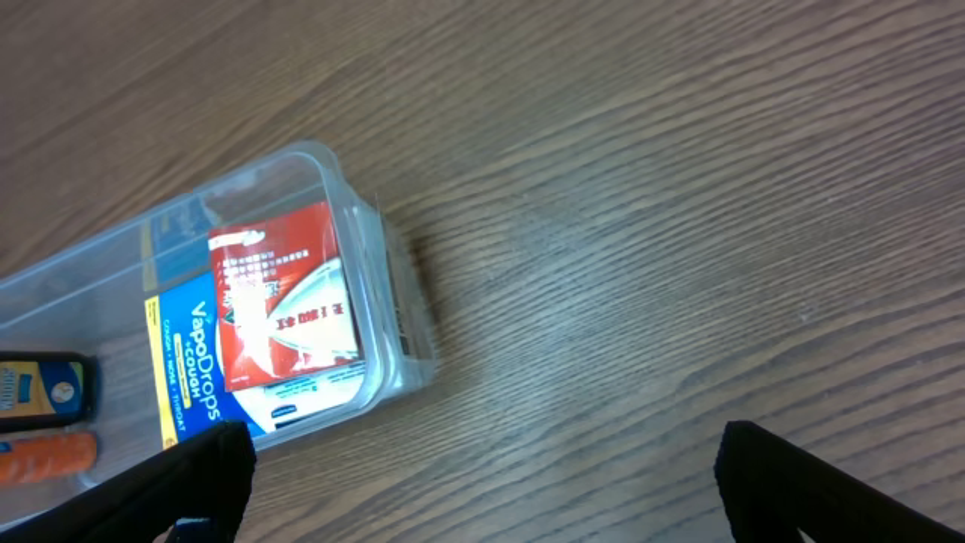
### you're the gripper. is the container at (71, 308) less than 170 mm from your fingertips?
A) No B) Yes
A)

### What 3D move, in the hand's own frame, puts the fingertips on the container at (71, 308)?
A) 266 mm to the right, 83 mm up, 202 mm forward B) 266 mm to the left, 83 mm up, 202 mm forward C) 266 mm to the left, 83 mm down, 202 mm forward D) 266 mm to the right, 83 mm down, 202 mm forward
C)

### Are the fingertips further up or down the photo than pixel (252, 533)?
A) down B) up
B)

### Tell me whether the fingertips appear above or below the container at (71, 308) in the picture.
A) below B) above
A)

